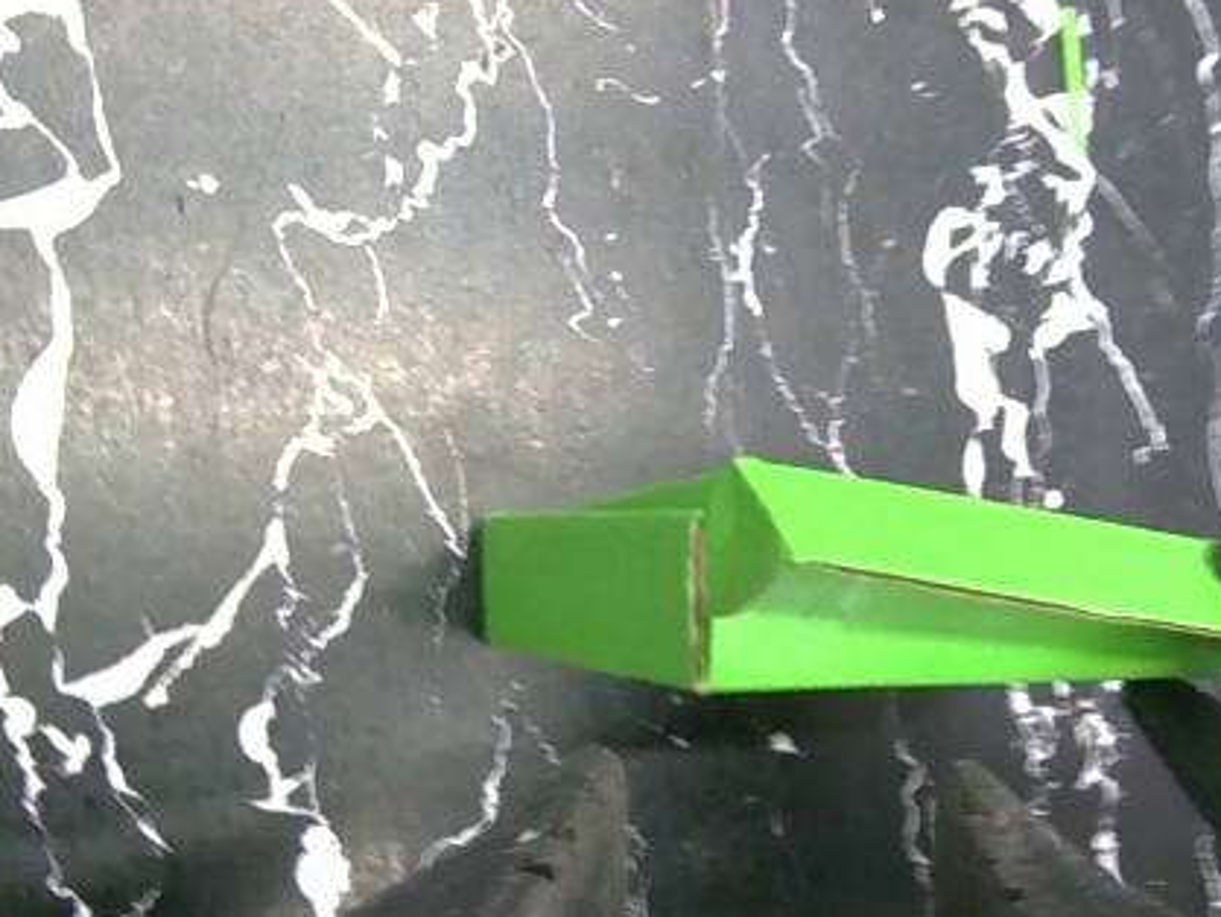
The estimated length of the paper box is thirteen centimetres.
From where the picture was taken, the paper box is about seventeen centimetres away.
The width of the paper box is three centimetres.
